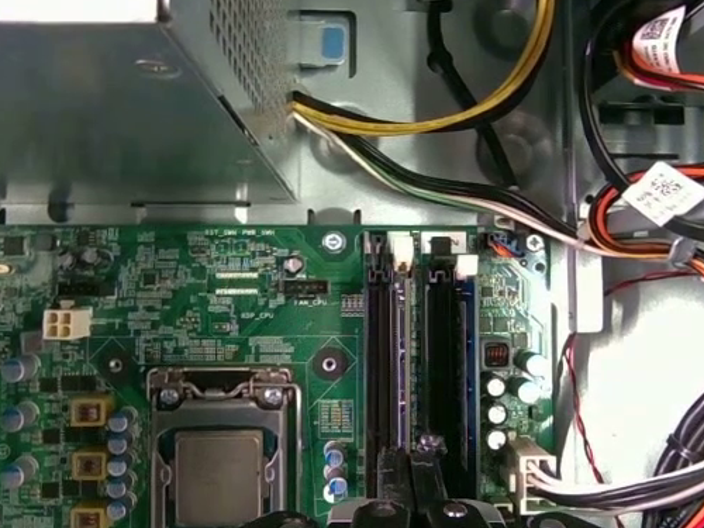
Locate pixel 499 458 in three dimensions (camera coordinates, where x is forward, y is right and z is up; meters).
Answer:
(0.190, 0.050, -0.066)

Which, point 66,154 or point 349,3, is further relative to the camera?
point 349,3

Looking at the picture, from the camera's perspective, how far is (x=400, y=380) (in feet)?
0.638

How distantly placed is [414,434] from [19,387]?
13.9 centimetres

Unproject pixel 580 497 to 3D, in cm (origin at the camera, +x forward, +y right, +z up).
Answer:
(16.2, 6.7, -6.9)

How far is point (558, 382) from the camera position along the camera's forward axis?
8.24 inches

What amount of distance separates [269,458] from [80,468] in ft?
0.210

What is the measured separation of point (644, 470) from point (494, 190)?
0.124 metres

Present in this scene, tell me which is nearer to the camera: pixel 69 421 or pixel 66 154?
pixel 66 154

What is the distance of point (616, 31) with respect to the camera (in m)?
0.161

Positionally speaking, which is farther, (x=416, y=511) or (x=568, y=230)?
(x=568, y=230)

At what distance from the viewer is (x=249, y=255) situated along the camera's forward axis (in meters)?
0.201

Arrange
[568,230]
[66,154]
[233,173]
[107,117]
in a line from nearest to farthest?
[107,117]
[66,154]
[233,173]
[568,230]

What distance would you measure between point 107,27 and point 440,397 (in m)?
0.158

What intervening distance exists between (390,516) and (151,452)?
0.406 feet

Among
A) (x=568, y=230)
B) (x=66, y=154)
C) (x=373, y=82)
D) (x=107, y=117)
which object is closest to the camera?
(x=107, y=117)

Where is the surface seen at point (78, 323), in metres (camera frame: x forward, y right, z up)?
(0.192, -0.093, -0.020)

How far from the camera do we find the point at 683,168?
0.151m

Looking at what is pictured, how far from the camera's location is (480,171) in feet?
0.693

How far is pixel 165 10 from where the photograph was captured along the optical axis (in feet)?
0.199

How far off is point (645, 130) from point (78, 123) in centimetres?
19.5

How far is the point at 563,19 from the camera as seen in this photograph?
0.689 feet

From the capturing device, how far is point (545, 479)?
17.1 centimetres
